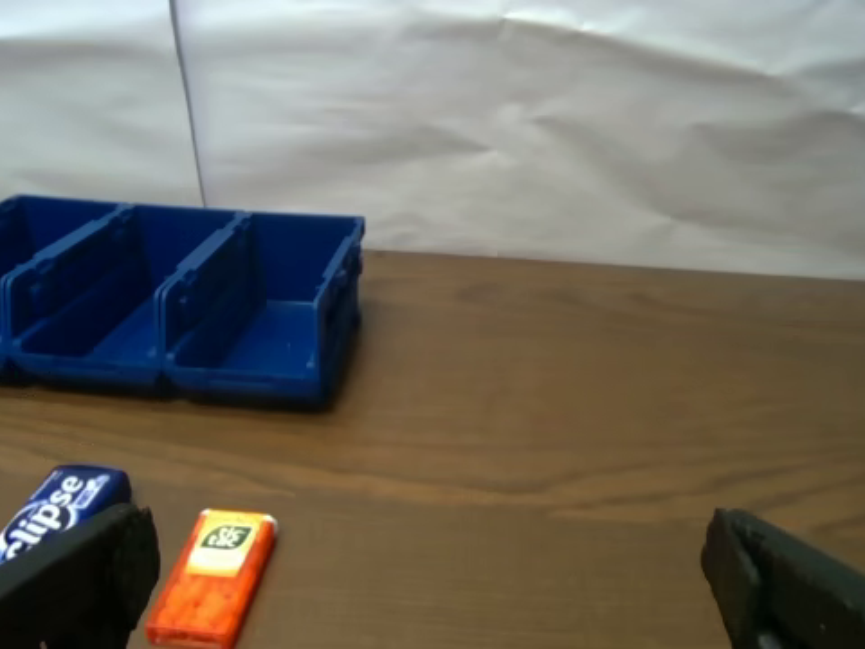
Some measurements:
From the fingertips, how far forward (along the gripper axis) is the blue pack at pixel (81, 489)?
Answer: 0.141 m.
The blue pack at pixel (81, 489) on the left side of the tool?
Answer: Yes.
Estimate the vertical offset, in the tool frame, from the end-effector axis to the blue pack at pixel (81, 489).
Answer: 0.132 m down.
